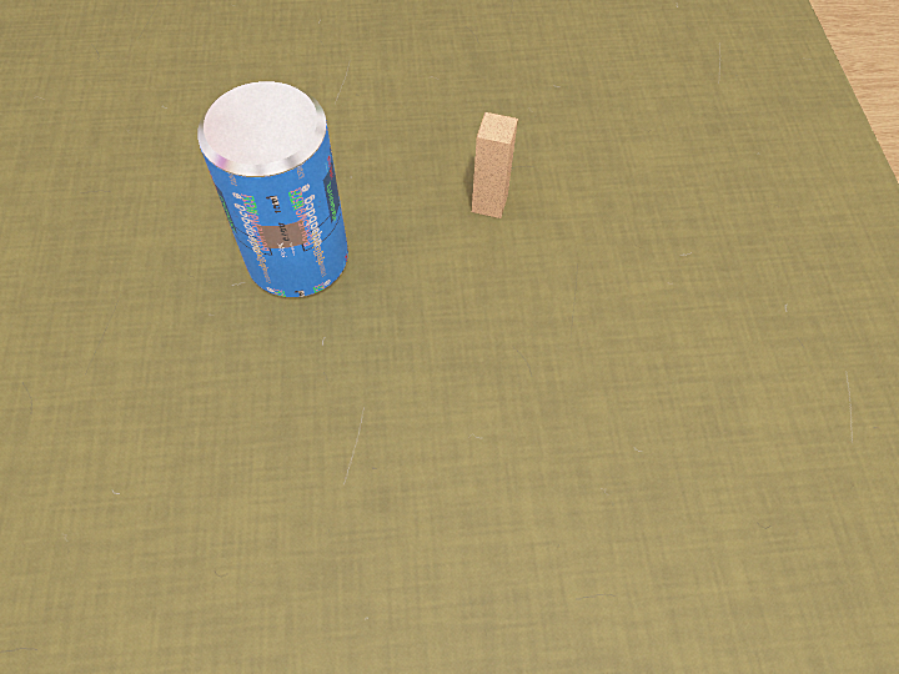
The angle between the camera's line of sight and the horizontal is 61 degrees.
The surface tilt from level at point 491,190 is 90 degrees.
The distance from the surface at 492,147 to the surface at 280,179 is 13.9 cm.
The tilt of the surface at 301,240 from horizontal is 90 degrees.
